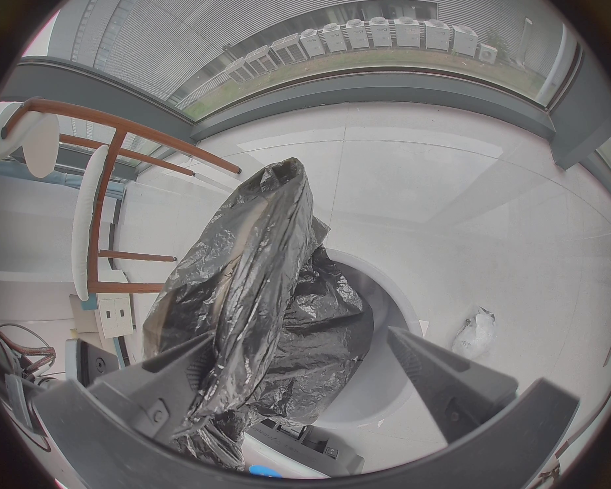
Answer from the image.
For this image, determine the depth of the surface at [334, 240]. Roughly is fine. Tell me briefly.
Estimated at 391 mm.

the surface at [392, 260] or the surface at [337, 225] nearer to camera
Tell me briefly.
The surface at [392, 260] is nearer the lens.

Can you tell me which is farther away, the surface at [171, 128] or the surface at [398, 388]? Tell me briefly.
The surface at [171, 128], it's more distant.

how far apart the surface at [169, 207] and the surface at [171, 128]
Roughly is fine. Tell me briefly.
Approximately 414 mm.

